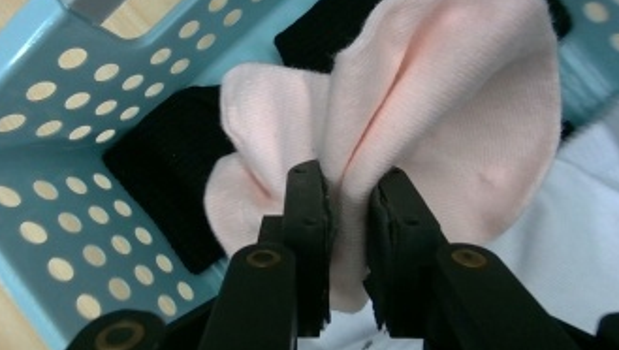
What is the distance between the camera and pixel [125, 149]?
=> ~18.5 centimeters
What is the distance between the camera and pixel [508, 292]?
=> ~6.3 centimeters
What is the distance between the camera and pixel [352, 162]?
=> ~9.4 centimeters
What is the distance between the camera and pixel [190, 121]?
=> ~18.1 centimeters
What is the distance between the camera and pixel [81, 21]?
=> ~11.8 centimeters
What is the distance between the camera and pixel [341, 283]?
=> ~11.2 centimeters
